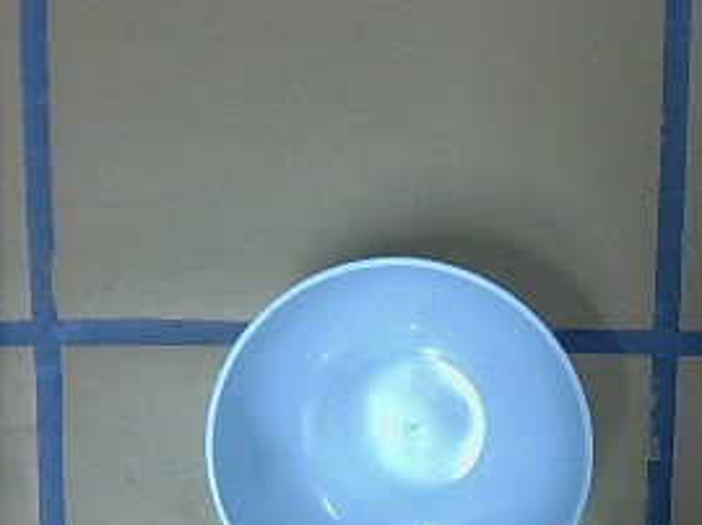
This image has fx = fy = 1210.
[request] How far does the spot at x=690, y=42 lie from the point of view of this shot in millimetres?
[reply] 444
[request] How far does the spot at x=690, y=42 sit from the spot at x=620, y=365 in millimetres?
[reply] 123
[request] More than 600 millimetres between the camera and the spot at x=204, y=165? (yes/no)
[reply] No
